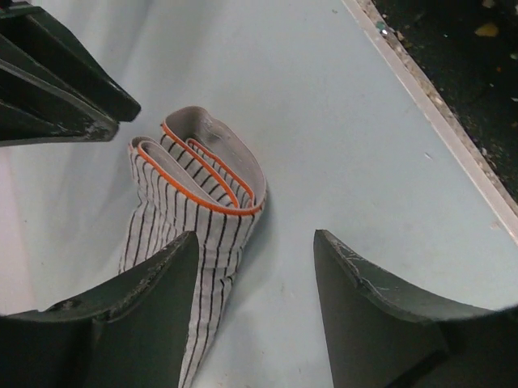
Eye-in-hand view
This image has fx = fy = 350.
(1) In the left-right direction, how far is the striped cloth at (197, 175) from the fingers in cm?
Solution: 2.9 left
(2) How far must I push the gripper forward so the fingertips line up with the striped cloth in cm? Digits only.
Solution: 4.0
